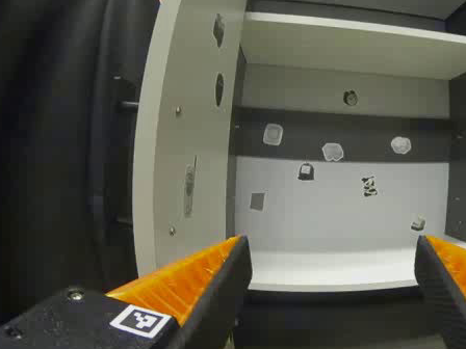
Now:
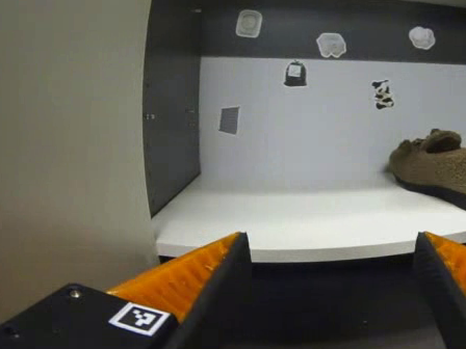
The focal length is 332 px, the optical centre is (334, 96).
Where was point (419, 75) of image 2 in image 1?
[398, 172]
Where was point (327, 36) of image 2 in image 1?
[330, 145]
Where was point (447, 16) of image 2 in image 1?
[422, 126]
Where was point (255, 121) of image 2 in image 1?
[276, 202]
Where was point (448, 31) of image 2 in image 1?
[422, 138]
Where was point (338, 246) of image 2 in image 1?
[330, 287]
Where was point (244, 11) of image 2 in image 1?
[270, 125]
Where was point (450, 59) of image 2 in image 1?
[423, 159]
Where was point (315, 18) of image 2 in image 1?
[322, 130]
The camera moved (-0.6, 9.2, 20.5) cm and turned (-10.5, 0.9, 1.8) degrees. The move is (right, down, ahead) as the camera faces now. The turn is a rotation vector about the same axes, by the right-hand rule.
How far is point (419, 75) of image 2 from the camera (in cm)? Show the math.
Same point in image 1: (398, 172)
Lens distortion: too large to triangulate
Depth ≈ 52.8 cm
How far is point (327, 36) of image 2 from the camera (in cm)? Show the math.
Same point in image 1: (330, 145)
Lens distortion: too large to triangulate
Depth ≈ 50.2 cm
